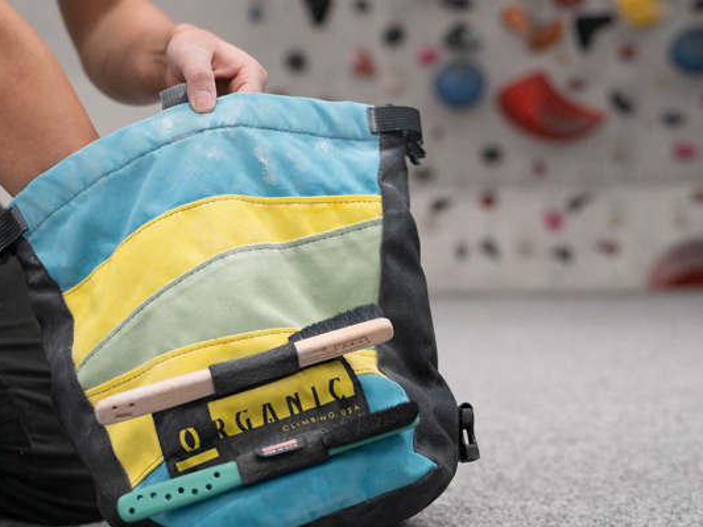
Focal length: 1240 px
Q: What's the distance to the climbing hold located at column 546, row 110 from the camera position, in meters?
A: about 3.20 m
Q: Compared with pixel column 662, row 66, is the brush with wooden handle located at column 255, row 366 farther from the camera? Yes or no?
A: no
Q: Tell me if pixel column 536, row 134 is nearer to the camera than 2 m. Yes or no?
A: no
Q: Report the point-to-point distance between the brush with wooden handle located at column 255, row 366 and pixel column 255, row 152. I need it in meters.
A: about 0.16 m
Q: what is distance between the climbing hold located at column 546, row 110 and pixel column 536, row 134
I need it in meters.
A: about 0.07 m
Q: How far does the camera sit from pixel column 271, row 437, in meters?
A: about 0.82 m
Q: Is the separation between pixel column 255, row 152 and the camera under 0.5 m? Yes or no?
A: no
